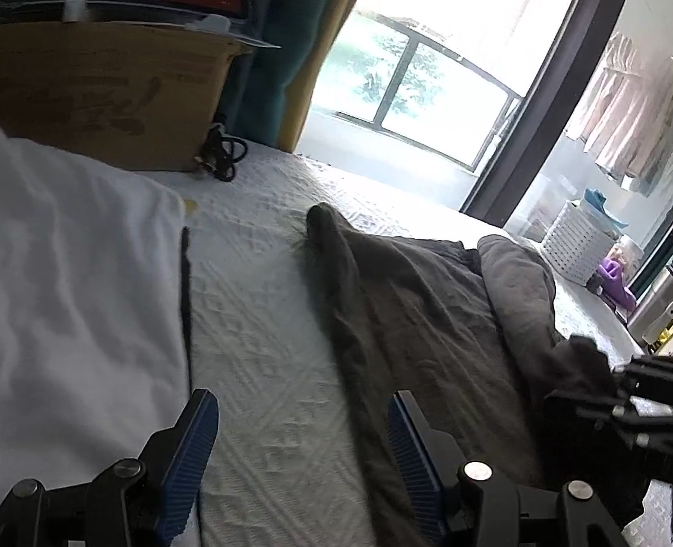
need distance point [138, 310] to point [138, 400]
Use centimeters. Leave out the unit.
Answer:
4.5
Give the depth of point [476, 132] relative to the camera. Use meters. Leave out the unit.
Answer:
2.048
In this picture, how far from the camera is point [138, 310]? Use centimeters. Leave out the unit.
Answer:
14.4
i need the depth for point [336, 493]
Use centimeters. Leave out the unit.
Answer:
14.5
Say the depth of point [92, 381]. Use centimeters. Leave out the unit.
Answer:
10.7
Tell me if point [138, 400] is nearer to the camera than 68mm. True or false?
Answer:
False
